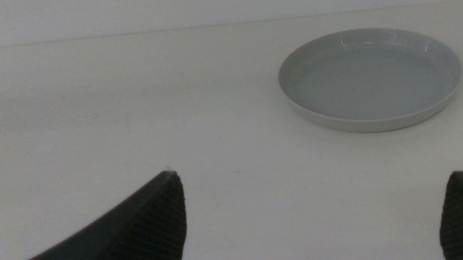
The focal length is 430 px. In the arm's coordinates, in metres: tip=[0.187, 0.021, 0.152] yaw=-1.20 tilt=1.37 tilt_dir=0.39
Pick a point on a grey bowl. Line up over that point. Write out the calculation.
Grey bowl: at (371, 76)
Spot straight below the gripper: below the image
Error right in the image ≈ 0.066 m
Error up in the image ≈ 0.311 m
Image right, in the arm's axes = (cos(yaw), sin(yaw)) = (cos(-1.20), sin(-1.20)) = (0.362, -0.932)
Image up, in the arm's axes = (-sin(yaw), cos(yaw)) = (0.932, 0.362)
Move = error right · image right + error up · image up = 0.066 · (0.362, -0.932) + 0.311 · (0.932, 0.362) = (0.314, 0.051) m
New position = tip + move = (0.187, 0.021) + (0.314, 0.051) = (0.501, 0.072) m
Distance to move = √(0.314² + 0.051²) = 0.318 m
Lined up to begin with (within 0.02 m)? 0.318 ≥ 0.02, so no
